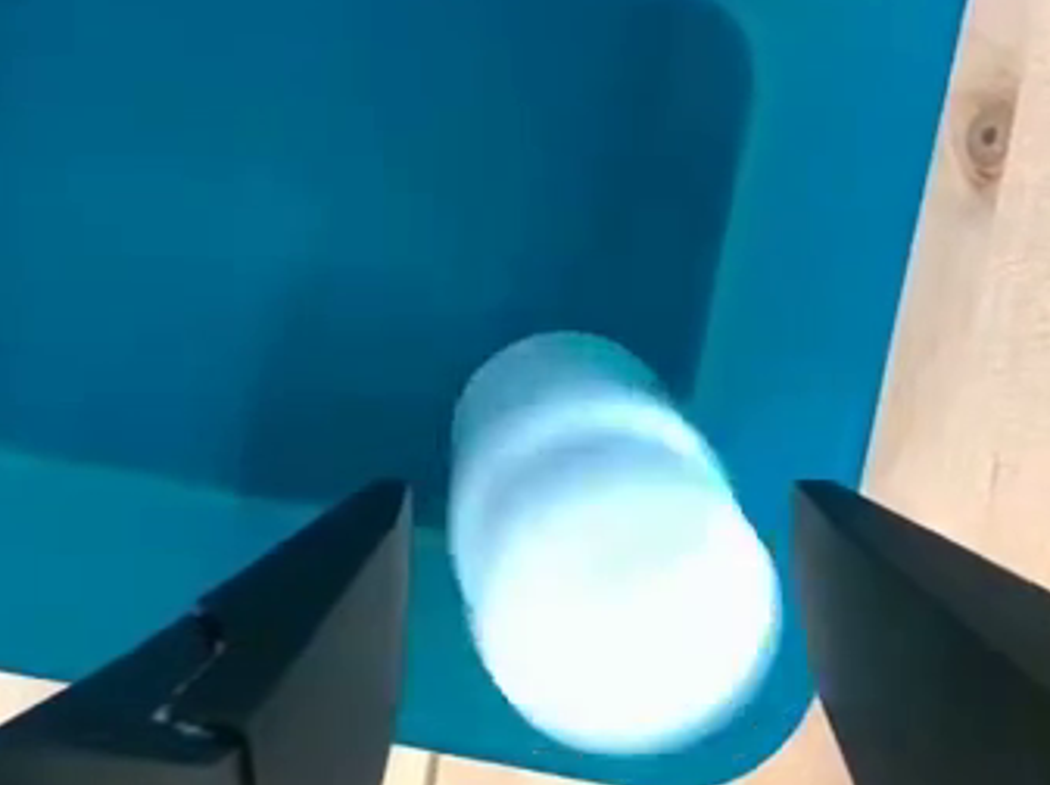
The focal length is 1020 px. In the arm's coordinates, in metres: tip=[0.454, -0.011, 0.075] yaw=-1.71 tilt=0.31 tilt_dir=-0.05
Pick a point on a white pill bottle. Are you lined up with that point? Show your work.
White pill bottle: pixel (606, 546)
Going straight down, the gripper lands at: (627, 535)
Error right in the picture ≈ -0.002 m
Error up in the picture ≈ 0.001 m
Picture right, in the arm's axes = (cos(yaw), sin(yaw)) = (cos(-1.71), sin(-1.71)) = (-0.139, -0.990)
Picture up, in the arm's axes = (-sin(yaw), cos(yaw)) = (0.990, -0.139)
Move = error right * picture right + error up * picture up = -0.002 * (-0.139, -0.990) + 0.001 * (0.990, -0.139) = (0.001, 0.002) m
New position = tip + move = (0.454, -0.011) + (0.001, 0.002) = (0.455, -0.009) m
Distance to move = sqrt(0.001^2 + 0.002^2) = 0.002 m
Lined up (within 0.02 m)? 0.002 < 0.02, so yes
